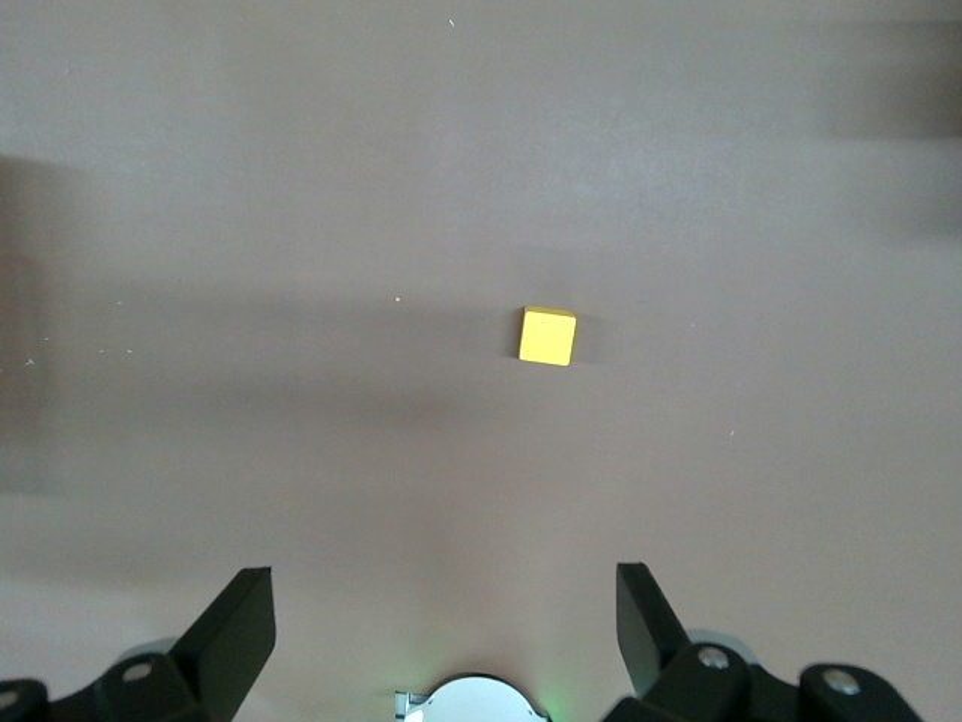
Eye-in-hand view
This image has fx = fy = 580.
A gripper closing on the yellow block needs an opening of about 5 centimeters.
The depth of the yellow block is 57 centimeters.
